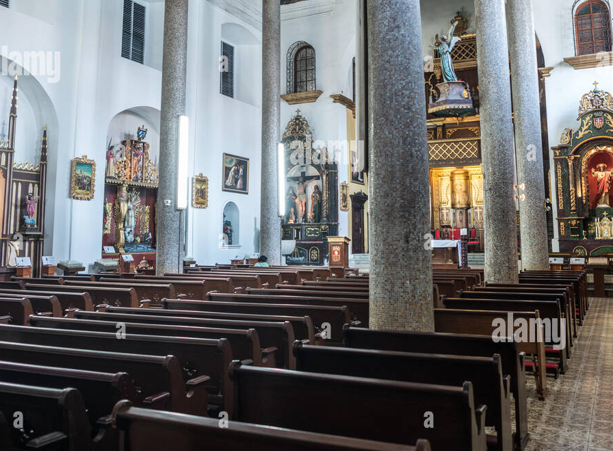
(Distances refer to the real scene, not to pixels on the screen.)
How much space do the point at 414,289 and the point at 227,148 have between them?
44.8ft

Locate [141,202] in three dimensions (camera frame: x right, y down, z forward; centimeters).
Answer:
(-443, -63, 1497)

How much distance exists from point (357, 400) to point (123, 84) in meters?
12.8

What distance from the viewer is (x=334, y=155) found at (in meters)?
17.8

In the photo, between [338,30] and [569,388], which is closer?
[569,388]

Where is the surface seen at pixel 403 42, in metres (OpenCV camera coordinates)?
(0.78, -1.45, 4.25)

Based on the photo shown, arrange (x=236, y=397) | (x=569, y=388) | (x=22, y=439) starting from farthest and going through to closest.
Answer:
(x=569, y=388), (x=236, y=397), (x=22, y=439)

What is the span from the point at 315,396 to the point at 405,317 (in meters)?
1.60

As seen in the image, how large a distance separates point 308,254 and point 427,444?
52.1 ft

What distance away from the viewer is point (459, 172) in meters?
19.1

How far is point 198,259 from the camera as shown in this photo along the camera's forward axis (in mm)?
15604

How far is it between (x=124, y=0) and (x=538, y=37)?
11.8 m

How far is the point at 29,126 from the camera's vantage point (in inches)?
473

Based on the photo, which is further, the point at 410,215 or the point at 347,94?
the point at 347,94

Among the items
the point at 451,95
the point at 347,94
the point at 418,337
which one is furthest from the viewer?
the point at 347,94

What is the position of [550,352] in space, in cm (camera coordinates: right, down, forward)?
(245, 126, 553)

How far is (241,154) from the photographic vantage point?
17.8 metres

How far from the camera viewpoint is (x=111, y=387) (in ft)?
8.54

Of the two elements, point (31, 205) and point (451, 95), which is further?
point (451, 95)

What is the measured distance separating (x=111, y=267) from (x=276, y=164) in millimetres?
4962

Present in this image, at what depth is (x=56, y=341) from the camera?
395 centimetres

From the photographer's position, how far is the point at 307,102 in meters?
18.4

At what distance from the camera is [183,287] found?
7803 millimetres
